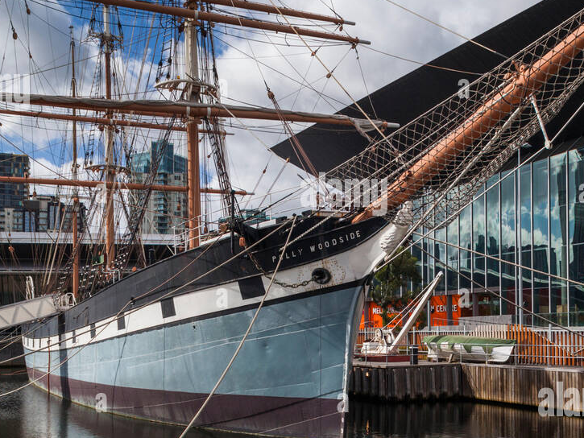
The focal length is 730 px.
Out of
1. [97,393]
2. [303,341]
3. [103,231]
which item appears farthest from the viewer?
[103,231]

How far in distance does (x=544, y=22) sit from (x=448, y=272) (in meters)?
13.6

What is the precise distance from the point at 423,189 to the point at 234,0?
8641mm

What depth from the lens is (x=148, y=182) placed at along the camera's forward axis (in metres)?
19.8

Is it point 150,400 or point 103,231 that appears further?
point 103,231

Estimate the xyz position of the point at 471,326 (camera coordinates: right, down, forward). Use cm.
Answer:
(649, 388, 2586)

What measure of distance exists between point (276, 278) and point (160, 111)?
6155 mm

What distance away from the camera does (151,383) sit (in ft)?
56.9

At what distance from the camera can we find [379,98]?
110ft

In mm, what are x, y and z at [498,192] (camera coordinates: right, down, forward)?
(9038, -1184, 31379)

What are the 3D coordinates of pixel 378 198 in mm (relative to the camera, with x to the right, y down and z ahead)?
(1632, -383, 13536)

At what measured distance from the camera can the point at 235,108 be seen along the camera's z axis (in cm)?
1866

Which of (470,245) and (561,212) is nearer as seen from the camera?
(561,212)

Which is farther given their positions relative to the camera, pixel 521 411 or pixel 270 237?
pixel 521 411

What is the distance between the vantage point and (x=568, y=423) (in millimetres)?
16937

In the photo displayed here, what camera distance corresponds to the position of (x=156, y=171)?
19.8 meters

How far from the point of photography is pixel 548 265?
93.4ft

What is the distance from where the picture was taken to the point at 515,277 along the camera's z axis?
98.0 feet

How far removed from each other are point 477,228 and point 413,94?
6767mm

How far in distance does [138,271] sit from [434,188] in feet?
24.1

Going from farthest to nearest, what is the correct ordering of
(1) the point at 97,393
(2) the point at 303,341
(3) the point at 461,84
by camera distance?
(3) the point at 461,84
(1) the point at 97,393
(2) the point at 303,341

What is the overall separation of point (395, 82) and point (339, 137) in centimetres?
613

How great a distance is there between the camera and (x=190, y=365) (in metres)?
15.9
